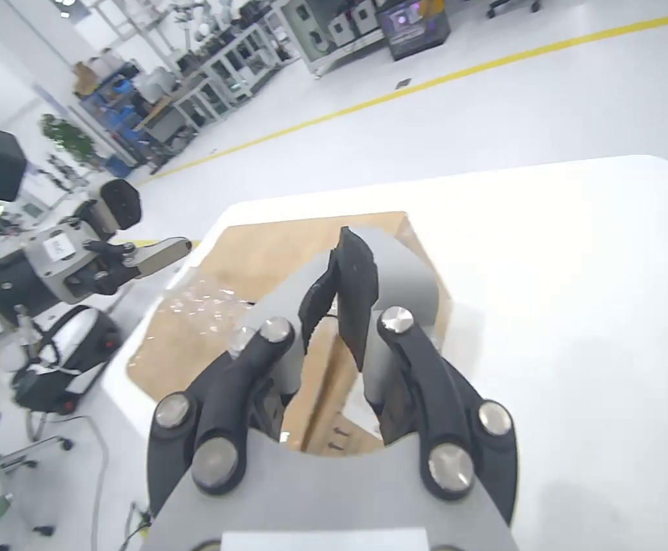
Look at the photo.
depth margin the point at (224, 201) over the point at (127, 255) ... 246cm
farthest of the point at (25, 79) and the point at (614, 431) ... the point at (25, 79)
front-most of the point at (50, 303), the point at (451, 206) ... the point at (50, 303)
